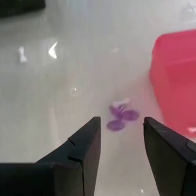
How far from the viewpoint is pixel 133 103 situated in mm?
250

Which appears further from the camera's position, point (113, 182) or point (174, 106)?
point (174, 106)

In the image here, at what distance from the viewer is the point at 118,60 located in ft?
0.898

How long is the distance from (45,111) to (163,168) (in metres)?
0.201

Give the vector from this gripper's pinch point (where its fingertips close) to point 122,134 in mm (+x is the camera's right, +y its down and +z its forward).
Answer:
(16, 31, 128)

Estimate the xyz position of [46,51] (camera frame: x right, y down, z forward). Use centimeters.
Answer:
(-8.0, -7.2, 28.4)

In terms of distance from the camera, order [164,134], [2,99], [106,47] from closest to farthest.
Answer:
[164,134] → [2,99] → [106,47]

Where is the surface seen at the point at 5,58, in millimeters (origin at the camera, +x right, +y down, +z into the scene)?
(-142, -60, 282)

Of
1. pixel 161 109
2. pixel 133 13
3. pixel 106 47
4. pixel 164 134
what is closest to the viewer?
pixel 164 134

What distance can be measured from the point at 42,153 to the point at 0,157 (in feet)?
0.173

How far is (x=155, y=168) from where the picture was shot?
0.086 m

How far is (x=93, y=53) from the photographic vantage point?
280 mm

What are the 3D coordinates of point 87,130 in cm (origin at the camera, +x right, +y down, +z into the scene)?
(-0.5, 1.6, 8.5)

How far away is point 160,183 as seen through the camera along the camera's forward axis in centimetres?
8.2

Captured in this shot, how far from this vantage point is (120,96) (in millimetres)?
254

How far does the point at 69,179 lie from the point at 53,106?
215 mm

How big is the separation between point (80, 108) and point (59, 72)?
0.065 meters

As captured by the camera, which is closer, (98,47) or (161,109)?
(161,109)

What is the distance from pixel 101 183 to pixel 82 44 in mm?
205

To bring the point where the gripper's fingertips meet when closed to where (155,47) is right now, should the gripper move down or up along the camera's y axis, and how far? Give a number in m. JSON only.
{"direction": "up", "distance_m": 0.078}

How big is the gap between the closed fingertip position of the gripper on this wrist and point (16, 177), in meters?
0.080

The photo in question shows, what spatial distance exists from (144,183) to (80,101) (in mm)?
136

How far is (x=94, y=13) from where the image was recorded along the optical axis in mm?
307

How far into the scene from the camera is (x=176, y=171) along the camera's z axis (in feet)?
0.218

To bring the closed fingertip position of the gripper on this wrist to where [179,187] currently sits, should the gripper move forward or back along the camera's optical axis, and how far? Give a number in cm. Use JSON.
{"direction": "back", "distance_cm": 4.4}

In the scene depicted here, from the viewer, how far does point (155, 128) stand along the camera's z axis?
3.44 inches

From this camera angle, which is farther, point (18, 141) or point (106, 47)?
point (106, 47)
